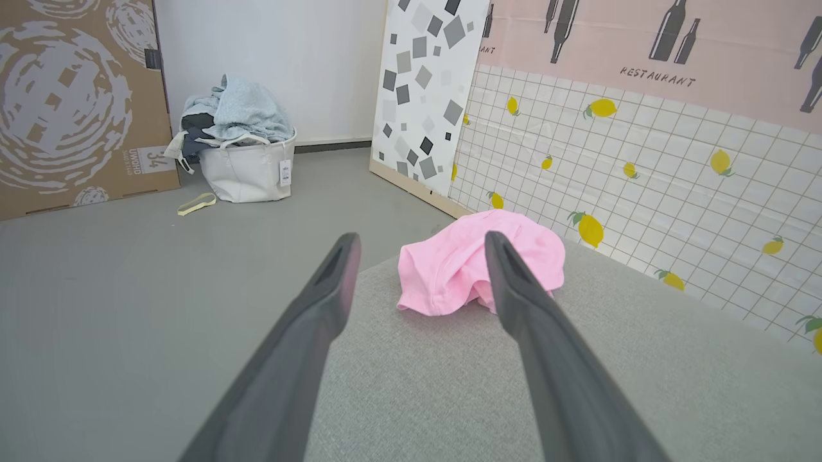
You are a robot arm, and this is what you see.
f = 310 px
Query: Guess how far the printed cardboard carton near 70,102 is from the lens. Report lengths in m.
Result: 1.028 m
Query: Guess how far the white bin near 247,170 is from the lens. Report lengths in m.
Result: 1.245 m
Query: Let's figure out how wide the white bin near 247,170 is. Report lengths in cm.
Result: 35.9 cm
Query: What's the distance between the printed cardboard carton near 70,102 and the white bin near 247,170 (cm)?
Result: 61.5 cm
